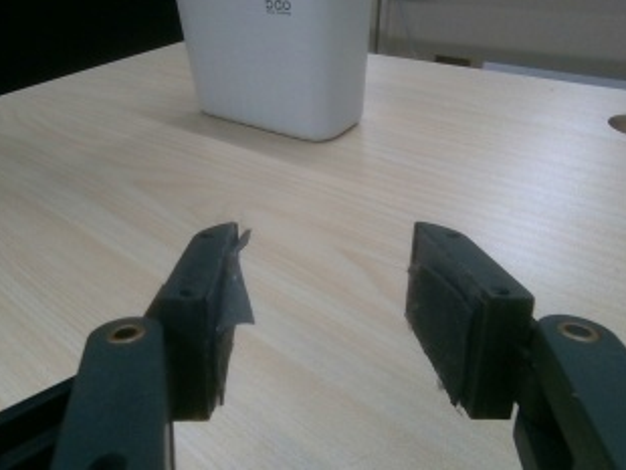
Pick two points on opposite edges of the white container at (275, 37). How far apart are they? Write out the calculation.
Real size ≈ 14.0 cm
Edge pixels: (192, 63), (364, 63)
Size in the image = 364 - 192 = 172 px
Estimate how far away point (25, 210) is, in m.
0.28
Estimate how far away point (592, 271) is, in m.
0.21
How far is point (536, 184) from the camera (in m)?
0.27
